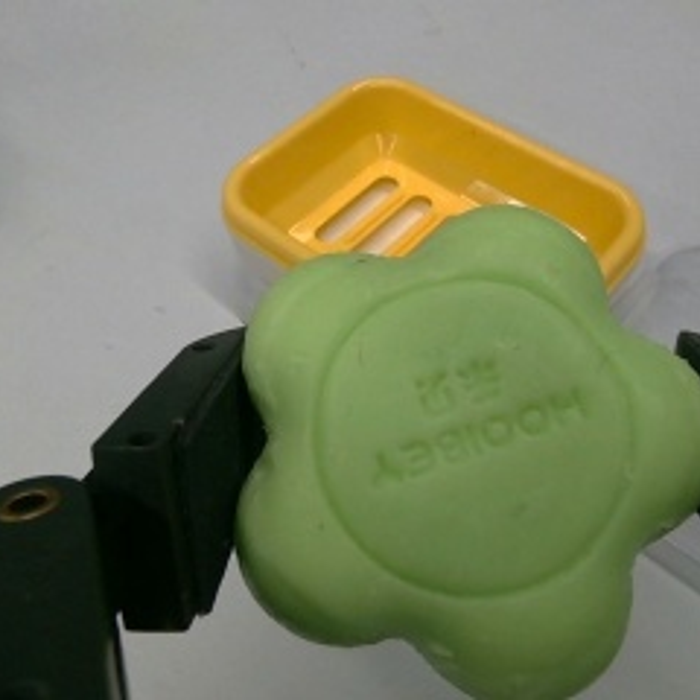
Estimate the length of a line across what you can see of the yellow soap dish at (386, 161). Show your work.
Real size ≈ 13.4 cm
Edge pixels: (241, 166), (631, 194)
Apparent size = √((631 - 241)² + (194 - 166)²) = 391 px
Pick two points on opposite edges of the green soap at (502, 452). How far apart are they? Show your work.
Real size ≈ 5.5 cm
Edge pixels: (246, 364), (685, 516)
Apparent size = √((685 - 246)² + (516 - 364)²) = 465 px
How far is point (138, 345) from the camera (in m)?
0.229
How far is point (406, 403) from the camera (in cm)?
6.9
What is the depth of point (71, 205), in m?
0.270
